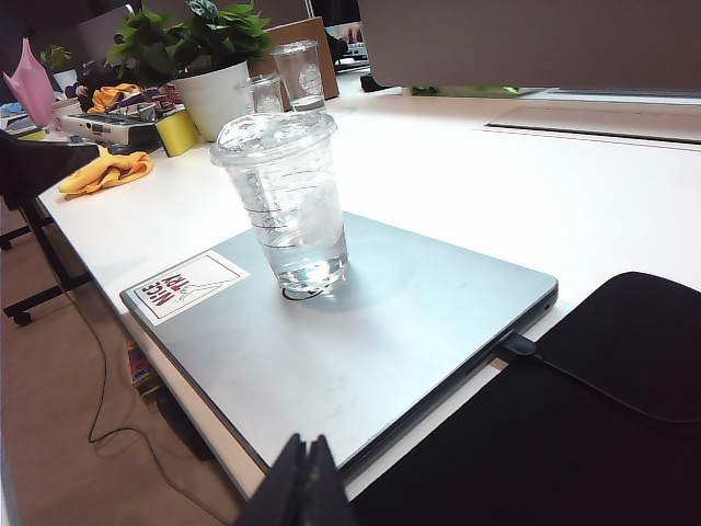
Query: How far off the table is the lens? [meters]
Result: 0.228
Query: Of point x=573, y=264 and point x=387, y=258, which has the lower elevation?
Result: point x=573, y=264
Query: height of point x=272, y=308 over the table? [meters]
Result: 0.022
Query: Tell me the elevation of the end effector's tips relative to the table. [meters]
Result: 0.152
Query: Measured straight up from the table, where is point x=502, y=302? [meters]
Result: 0.022
